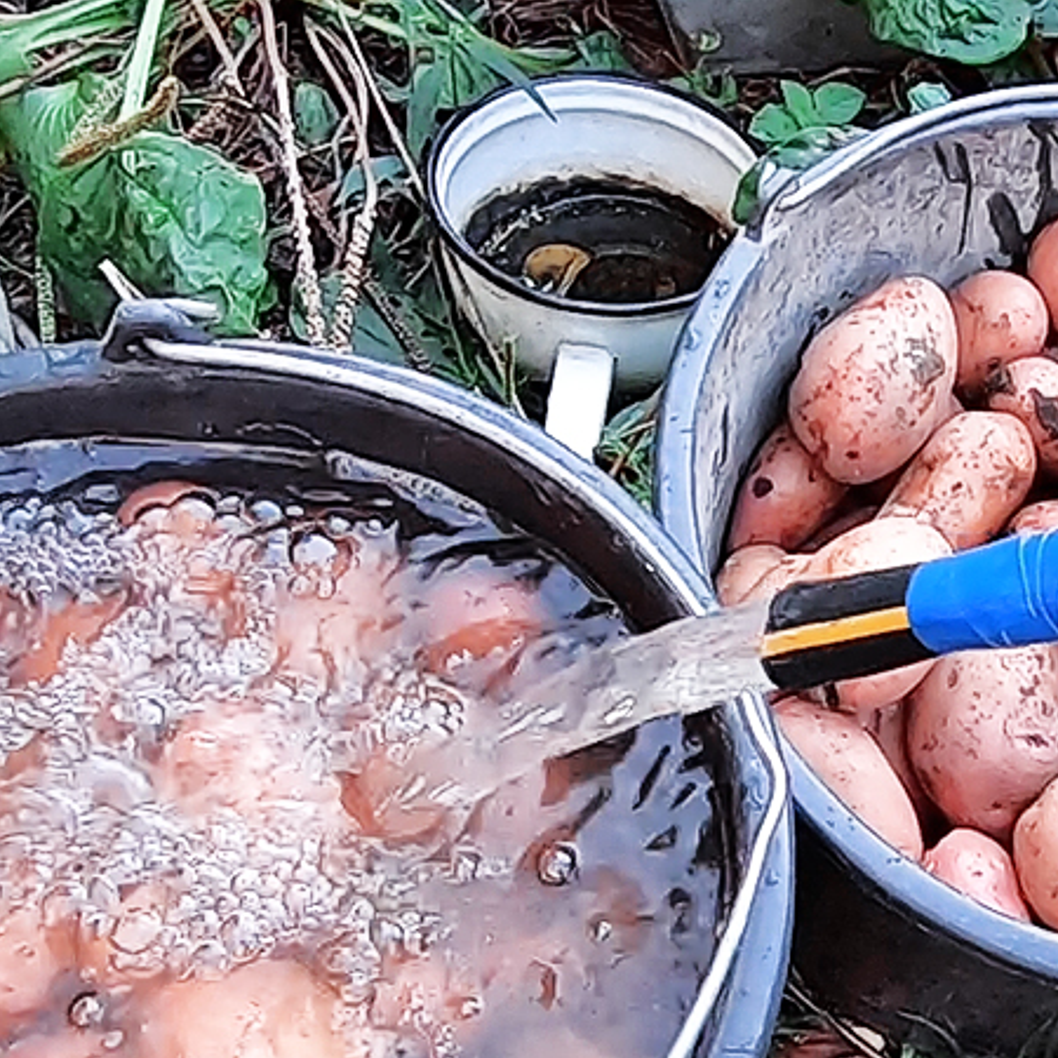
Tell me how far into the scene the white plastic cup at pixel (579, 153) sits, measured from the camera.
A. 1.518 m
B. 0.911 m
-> B
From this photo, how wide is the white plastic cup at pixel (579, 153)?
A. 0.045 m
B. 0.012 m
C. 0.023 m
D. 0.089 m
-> D
